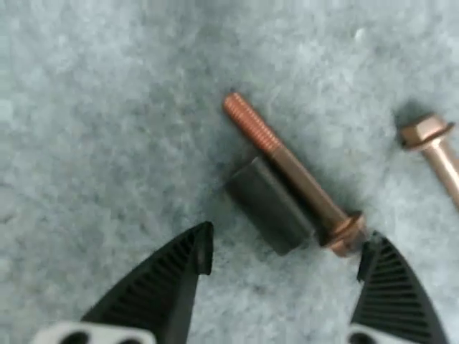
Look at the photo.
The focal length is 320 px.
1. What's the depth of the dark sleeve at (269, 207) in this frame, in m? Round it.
From where the picture was taken, the dark sleeve at (269, 207) is about 0.11 m away.
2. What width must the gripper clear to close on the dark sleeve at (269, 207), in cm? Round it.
The true width of the dark sleeve at (269, 207) is 2 cm.
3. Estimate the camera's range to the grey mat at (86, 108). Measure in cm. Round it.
The range from the camera to the grey mat at (86, 108) is 12 cm.
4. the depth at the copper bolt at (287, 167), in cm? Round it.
The distance from the camera to the copper bolt at (287, 167) is 12 cm.
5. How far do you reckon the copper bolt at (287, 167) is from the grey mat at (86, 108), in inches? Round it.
The direct distance between the copper bolt at (287, 167) and the grey mat at (86, 108) works out to 3 in.
